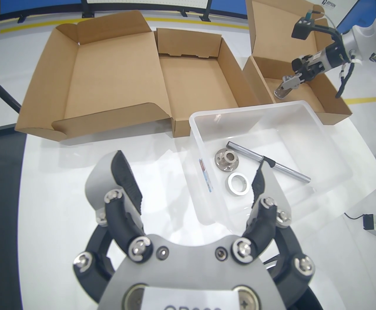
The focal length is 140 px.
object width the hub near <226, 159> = 5.6 centimeters.
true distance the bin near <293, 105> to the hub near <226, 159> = 20.6 centimeters.
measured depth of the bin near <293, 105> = 31.7 centimeters.
